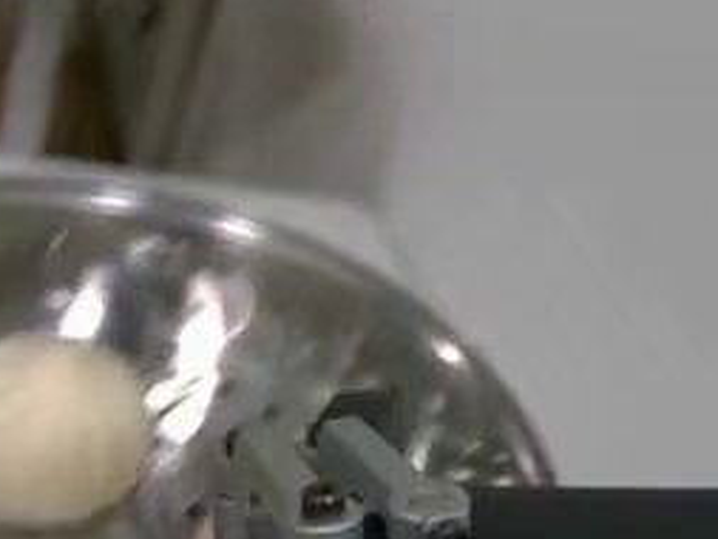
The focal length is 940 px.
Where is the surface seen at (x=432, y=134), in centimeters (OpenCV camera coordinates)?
(7.6, -13.6, 94.6)

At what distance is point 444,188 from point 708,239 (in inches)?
15.11

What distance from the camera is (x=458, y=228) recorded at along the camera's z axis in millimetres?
868

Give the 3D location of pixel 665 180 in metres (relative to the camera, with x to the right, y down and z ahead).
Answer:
(0.201, -0.058, 0.593)

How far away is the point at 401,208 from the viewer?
38.74 inches

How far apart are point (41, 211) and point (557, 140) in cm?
41.8

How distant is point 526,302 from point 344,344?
311 mm

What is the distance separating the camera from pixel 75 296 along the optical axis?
1.506 feet

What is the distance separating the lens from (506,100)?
0.813 metres

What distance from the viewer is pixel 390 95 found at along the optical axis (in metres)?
1.057

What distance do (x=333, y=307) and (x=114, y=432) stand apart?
11.6cm

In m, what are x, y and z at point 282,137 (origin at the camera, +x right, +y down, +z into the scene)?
(-0.103, -0.189, 1.373)

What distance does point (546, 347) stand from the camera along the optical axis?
27.85 inches

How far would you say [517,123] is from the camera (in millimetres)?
791

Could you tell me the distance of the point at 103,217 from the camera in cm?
45.0

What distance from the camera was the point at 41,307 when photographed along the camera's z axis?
1.480 feet
